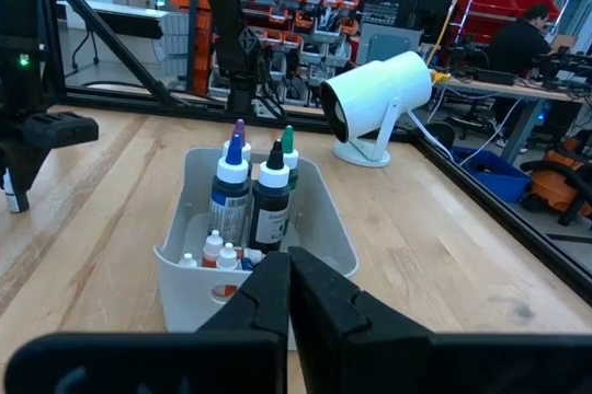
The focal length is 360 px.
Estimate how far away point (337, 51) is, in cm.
212.0
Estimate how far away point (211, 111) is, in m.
0.706
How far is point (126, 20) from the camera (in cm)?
294.6
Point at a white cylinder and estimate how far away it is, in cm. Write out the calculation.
Position in the image: (356, 93)
Endpoints: (365, 65), (385, 112)
Size in pixels = √((385 - 365)² + (112 - 65)²) = 51 px
Real size ≈ 8.2 cm
Depth = focal length × real size / size in pixels = 360 × 8.2 / 51 = 57.9 cm
